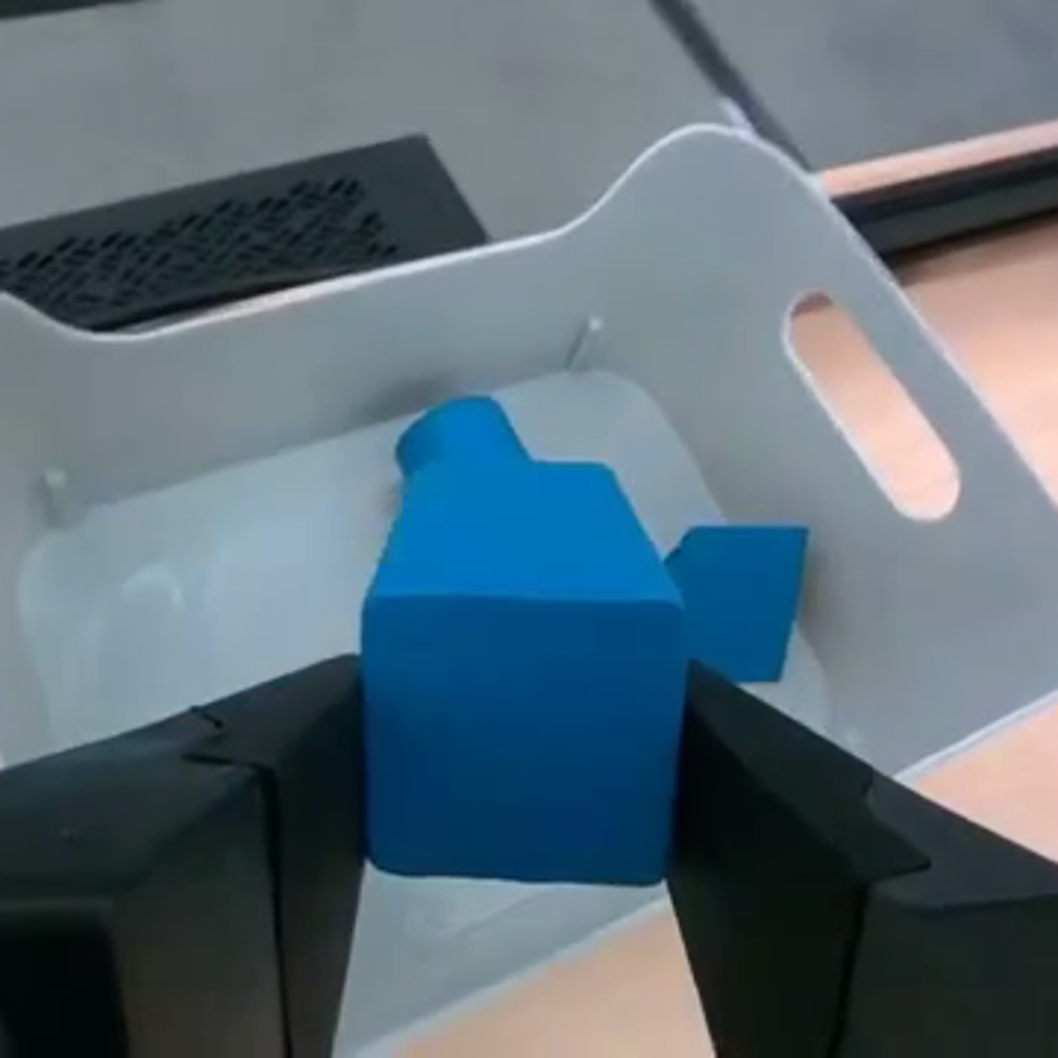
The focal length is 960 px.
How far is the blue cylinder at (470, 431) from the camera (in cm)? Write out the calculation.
True size ~ 2.9 cm
Opposite edges: (398, 441), (512, 426)
Size in the image = sqrt((512 - 398)**2 + (441 - 426)**2) = 115 px
Depth = focal length * true size / size in the image = 960 * 2.9 / 115 = 24.2 cm
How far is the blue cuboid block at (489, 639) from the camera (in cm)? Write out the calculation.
True size ~ 2.9 cm
Opposite edges: (362, 635), (682, 646)
Size in the image = sqrt((682 - 362)**2 + (646 - 635)**2) = 320 px
Depth = focal length * true size / size in the image = 960 * 2.9 / 320 = 8.7 cm
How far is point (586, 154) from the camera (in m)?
1.492
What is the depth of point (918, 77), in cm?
171.2
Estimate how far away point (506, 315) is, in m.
0.235
